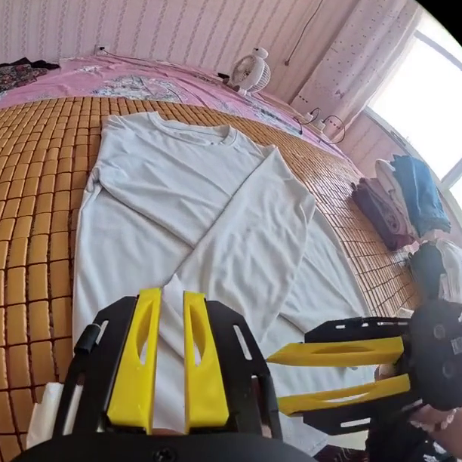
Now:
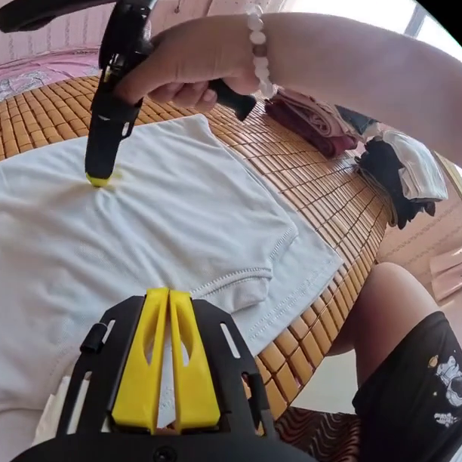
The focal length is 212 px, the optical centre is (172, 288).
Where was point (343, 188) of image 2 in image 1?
[395, 279]
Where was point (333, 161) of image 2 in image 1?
[392, 254]
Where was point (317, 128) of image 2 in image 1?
[388, 224]
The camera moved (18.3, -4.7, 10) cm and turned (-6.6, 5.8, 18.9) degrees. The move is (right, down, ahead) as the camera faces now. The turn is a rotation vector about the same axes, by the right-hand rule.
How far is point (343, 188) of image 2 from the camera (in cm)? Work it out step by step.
In image 1: (395, 279)
Lens distortion: too large to triangulate
Estimated depth ≈ 46.7 cm
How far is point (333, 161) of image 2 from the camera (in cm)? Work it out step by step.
In image 1: (392, 254)
Lens distortion: too large to triangulate
Estimated depth ≈ 54.4 cm
